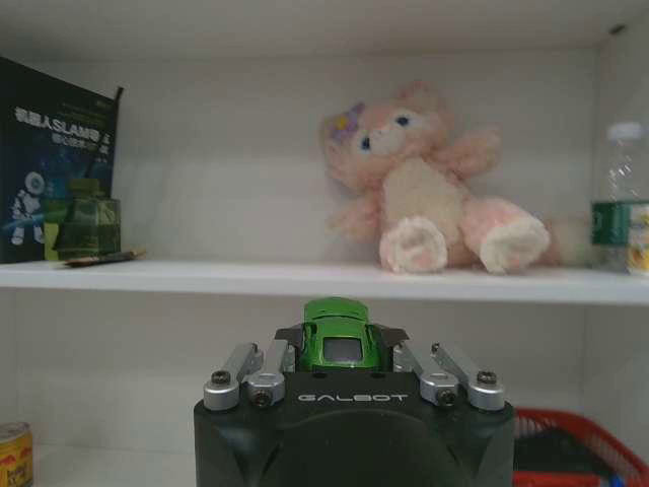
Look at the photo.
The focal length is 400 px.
<question>From the camera, how far is point [519, 108] (inches)? Just the number.</question>
<answer>23.8</answer>
<question>depth of point [188, 406]
Use inches. Just the number.</question>
<answer>26.6</answer>
<question>Say which is more distant from the camera: point [82, 68] or point [52, 196].</question>
<answer>point [82, 68]</answer>
<question>Could you check if point [97, 395] is closer to the camera than 54 in?</question>
<answer>yes</answer>
<question>what depth is point [595, 471] at
Use inches. Just the number.</question>
<answer>20.0</answer>
<question>Is point [236, 201] less than 50 in out from the lens?</question>
<answer>yes</answer>
